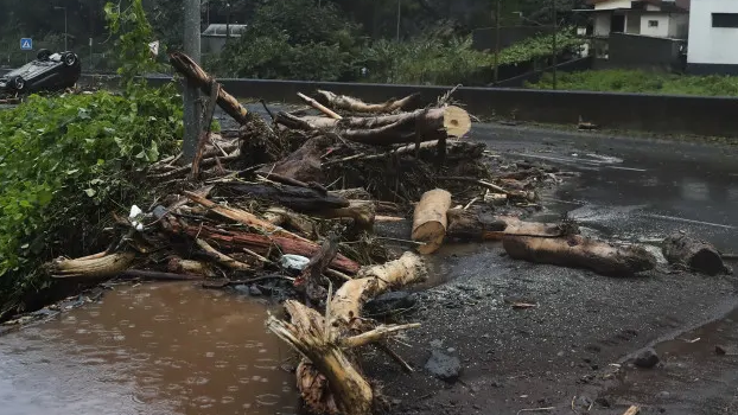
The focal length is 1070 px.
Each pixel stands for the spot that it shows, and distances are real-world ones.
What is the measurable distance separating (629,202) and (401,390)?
30.2 ft

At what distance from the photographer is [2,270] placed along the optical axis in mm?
10091

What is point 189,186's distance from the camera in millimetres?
10993

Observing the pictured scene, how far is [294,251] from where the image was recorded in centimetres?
955

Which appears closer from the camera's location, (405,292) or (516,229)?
(405,292)

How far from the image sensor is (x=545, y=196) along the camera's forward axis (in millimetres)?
15385

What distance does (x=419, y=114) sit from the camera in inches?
500

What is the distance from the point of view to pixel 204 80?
11.6 meters

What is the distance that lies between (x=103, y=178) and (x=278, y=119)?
3.46 metres

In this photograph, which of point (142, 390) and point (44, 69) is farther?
point (44, 69)

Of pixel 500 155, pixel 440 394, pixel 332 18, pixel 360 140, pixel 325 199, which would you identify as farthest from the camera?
pixel 332 18

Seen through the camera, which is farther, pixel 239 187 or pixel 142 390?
pixel 239 187

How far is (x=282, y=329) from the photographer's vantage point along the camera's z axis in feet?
20.0

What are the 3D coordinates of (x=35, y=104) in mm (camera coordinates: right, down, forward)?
(-4698, -1443, 14855)

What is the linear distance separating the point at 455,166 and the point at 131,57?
4.41m

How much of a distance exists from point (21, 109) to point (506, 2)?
60.7m

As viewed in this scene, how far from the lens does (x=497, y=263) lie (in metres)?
10.2

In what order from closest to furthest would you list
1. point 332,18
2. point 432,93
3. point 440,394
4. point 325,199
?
point 440,394 < point 325,199 < point 432,93 < point 332,18

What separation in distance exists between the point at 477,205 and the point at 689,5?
1920 inches

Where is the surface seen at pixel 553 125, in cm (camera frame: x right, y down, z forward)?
(501, -225, 2920)

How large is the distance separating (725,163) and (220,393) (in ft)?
53.2

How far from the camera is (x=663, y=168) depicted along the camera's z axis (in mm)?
19435

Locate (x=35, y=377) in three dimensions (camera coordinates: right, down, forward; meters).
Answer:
(-2.06, 1.05, 6.59)
